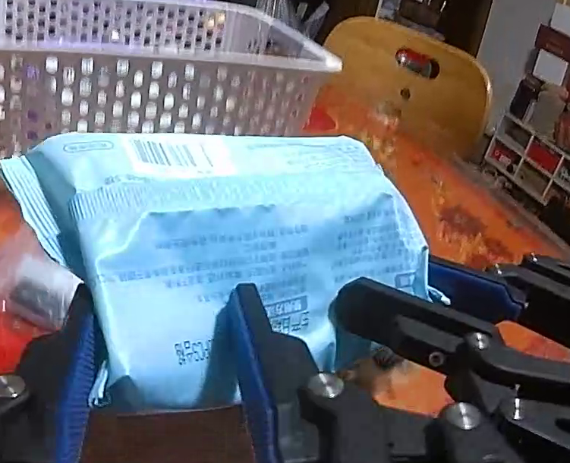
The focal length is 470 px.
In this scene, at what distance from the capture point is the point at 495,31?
295.1cm

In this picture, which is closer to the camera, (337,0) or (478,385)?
(478,385)

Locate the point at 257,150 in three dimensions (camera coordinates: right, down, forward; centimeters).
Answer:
(-0.9, -2.7, 15.2)

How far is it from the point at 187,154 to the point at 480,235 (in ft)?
1.311

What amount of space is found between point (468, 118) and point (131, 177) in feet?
2.764

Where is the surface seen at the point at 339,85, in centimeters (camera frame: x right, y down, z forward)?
(9.8, -23.9, 75.5)

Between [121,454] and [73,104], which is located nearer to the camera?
[121,454]

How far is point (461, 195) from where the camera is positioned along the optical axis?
52.5cm

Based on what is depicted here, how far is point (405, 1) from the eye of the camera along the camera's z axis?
2.153 metres

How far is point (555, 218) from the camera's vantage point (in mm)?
2529

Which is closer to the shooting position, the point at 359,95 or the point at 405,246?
the point at 405,246

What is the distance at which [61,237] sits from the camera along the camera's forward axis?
0.376 ft

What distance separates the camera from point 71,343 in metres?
0.090

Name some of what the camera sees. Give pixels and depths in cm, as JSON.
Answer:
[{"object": "white basket", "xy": [133, 76], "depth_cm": 27.4}]

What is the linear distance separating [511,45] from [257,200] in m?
3.438

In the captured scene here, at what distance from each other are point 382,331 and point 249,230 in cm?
5.5

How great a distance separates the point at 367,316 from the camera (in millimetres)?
147

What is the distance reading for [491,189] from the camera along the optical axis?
568 mm
